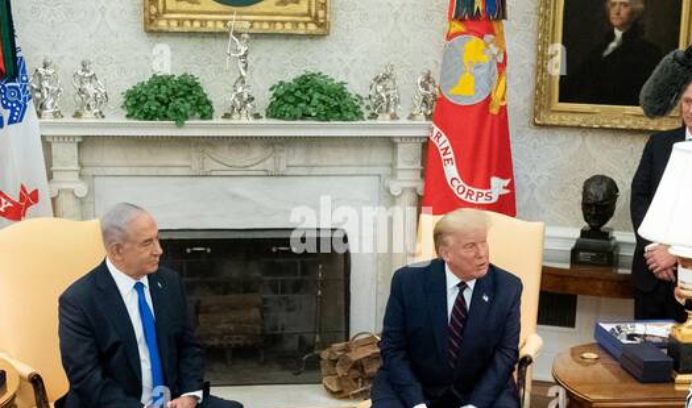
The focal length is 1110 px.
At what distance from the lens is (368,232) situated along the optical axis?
698cm

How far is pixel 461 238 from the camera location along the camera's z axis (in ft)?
15.1

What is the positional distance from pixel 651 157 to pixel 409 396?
2152 millimetres

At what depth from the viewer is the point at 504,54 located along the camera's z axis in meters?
6.62

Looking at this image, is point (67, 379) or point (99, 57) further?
point (99, 57)

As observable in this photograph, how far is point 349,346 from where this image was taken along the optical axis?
669cm

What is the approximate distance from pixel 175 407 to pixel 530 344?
1.73 m

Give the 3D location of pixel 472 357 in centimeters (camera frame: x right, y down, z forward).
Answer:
(55, 67, 475)

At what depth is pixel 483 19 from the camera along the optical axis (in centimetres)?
652

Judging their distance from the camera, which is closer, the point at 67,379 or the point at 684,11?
the point at 67,379

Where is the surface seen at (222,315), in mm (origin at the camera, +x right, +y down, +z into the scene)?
(-770, 697, 6864)

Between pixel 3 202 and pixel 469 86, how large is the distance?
2.75m

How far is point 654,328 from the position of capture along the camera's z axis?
501cm

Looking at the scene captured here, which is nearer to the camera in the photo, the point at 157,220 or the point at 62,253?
the point at 62,253

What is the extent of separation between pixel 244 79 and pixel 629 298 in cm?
264

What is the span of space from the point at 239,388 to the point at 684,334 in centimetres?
304

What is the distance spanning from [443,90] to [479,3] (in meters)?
0.54

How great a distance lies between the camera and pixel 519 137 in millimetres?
7106

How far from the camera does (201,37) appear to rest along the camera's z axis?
681 centimetres

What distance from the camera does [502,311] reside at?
4.75 meters

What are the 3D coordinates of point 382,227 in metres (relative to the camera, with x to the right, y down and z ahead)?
(0.23, 0.15, 6.99)
